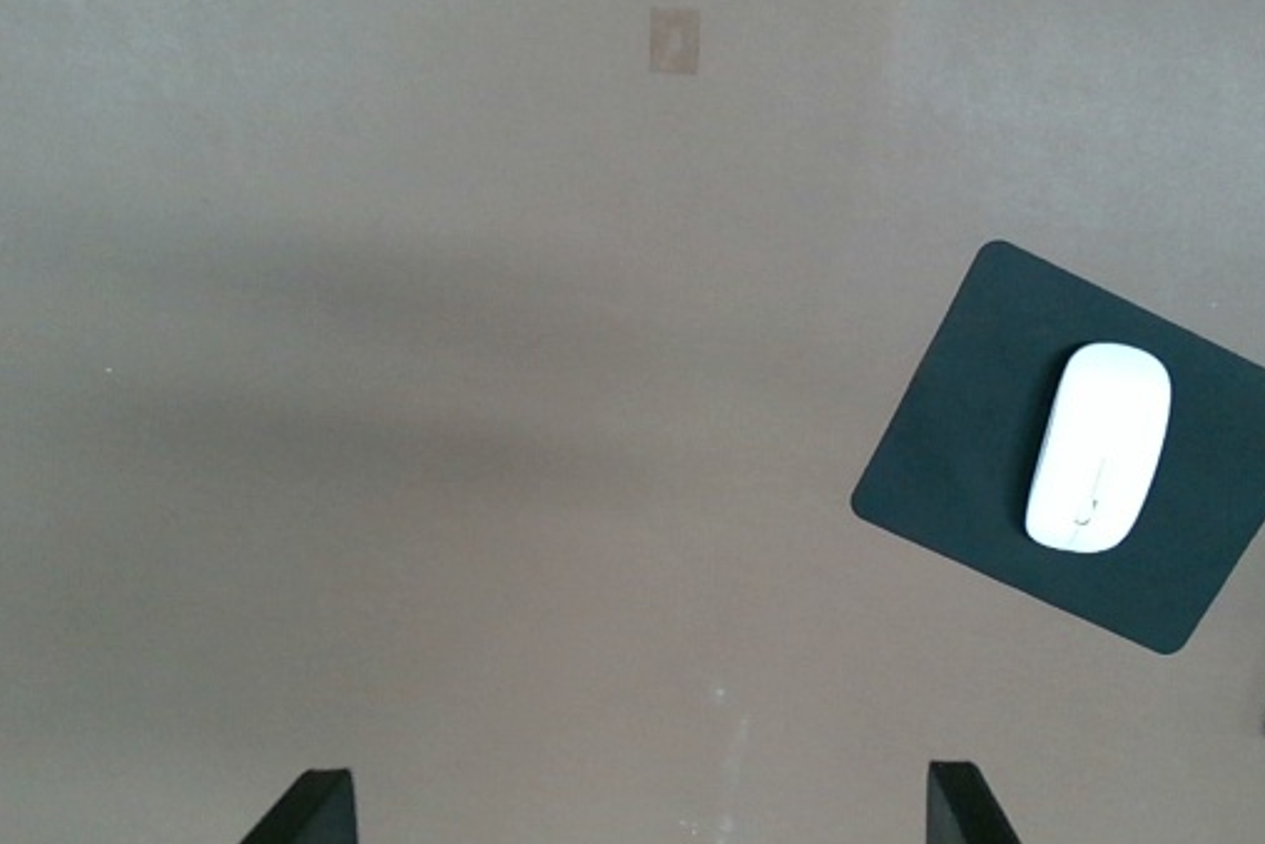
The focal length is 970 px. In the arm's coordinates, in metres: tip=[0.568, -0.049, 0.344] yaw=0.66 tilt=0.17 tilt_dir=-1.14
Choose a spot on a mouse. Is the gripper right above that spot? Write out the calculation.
Mouse: pixel (1101, 451)
Spot straight below the gripper: (713, 366)
Error right in the image ≈ 0.195 m
Error up in the image ≈ -0.040 m
Image right, in the arm's axes = (cos(yaw), sin(yaw)) = (cos(0.66), sin(0.66)) = (0.790, 0.613)
Image up, in the arm's axes = (-sin(yaw), cos(yaw)) = (-0.613, 0.790)
Move = error right × image right + error up × image up = 0.195 × (0.790, 0.613) + (-0.040) × (-0.613, 0.790) = (0.179, 0.088) m
Target = tip + move = (0.568, -0.049) + (0.179, 0.088) = (0.747, 0.039) m
Length of the move = √(0.179² + 0.088²) = 0.199 m
Lined up (within 0.02 m)? 0.199 ≥ 0.02, so no
